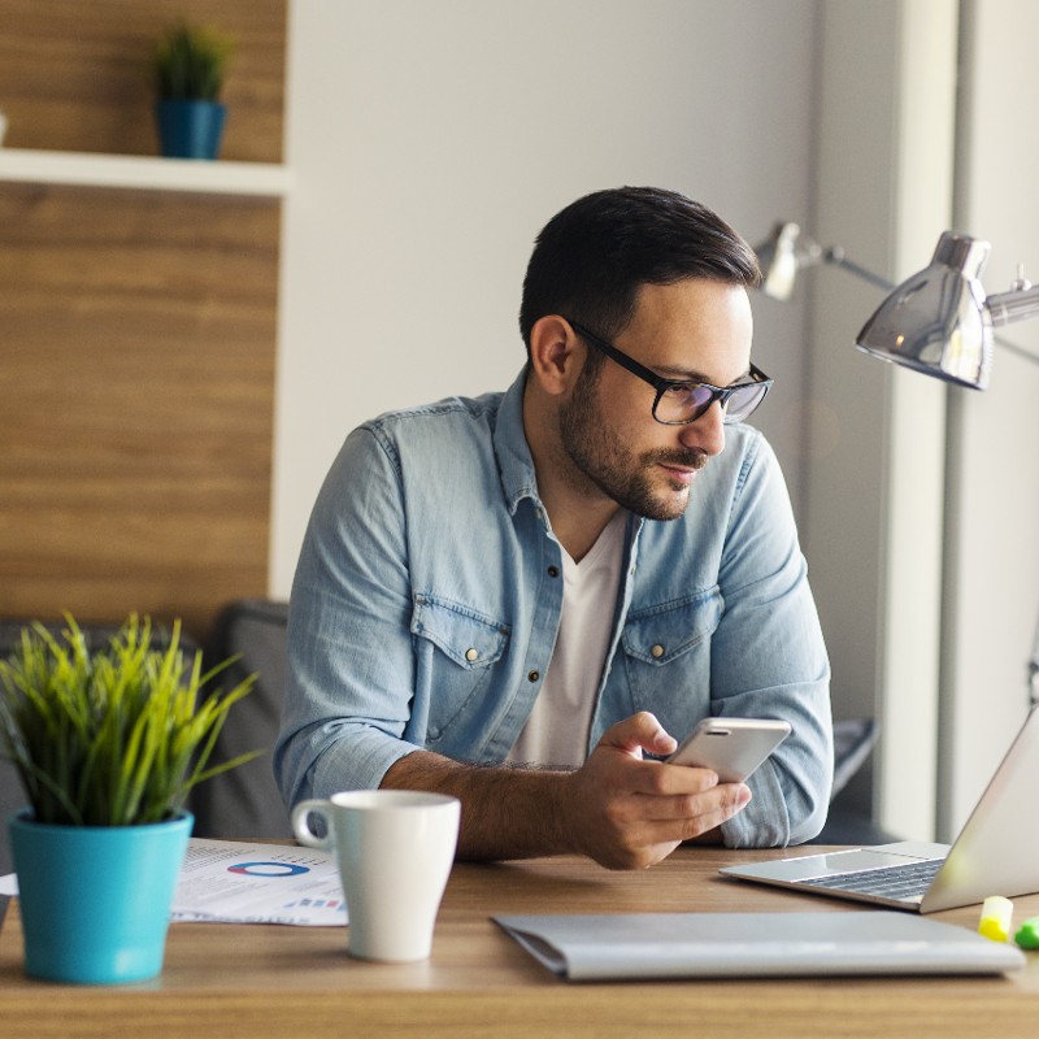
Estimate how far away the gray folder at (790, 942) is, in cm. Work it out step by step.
Opposite edges: (529, 952), (1014, 945)
True size ≈ 30.4 cm
Apparent size = √((1014 − 529)² + (952 − 945)²) = 485 px
Focal length ≈ 2630 px
Depth = focal length × true size / apparent size = 2630 × 30.4 / 485 = 164.8 cm
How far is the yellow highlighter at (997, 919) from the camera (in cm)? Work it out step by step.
Opposite edges: (995, 896), (995, 941)
True size ≈ 3.1 cm
Apparent size = 941 − 896 = 45 px
Depth = focal length × true size / apparent size = 2630 × 3.1 / 45 = 181.2 cm
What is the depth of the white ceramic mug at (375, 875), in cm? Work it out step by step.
Opposite edges: (375, 790), (375, 962)
True size ≈ 10.7 cm
Apparent size = 962 − 790 = 172 px
Depth = focal length × true size / apparent size = 2630 × 10.7 / 172 = 163.6 cm
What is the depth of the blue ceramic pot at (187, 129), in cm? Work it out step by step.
Opposite edges: (155, 120), (225, 120)
True size ≈ 11.0 cm
Apparent size = 225 − 155 = 70 px
Depth = focal length × true size / apparent size = 2630 × 11.0 / 70 = 413.3 cm
